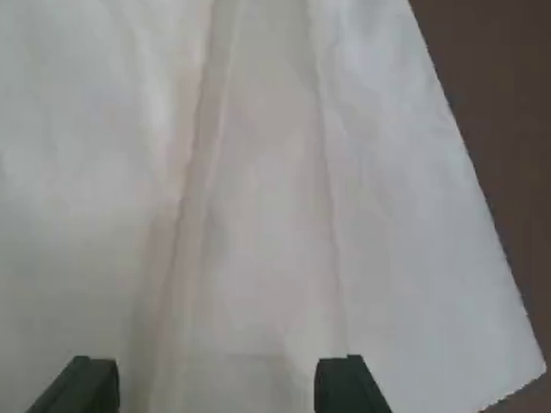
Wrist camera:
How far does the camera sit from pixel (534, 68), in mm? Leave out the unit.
291
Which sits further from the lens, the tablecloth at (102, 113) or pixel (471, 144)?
pixel (471, 144)
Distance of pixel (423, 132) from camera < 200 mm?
no
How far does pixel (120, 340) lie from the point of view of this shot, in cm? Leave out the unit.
22.1
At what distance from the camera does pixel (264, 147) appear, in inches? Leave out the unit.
9.5
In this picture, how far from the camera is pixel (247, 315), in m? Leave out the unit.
0.239
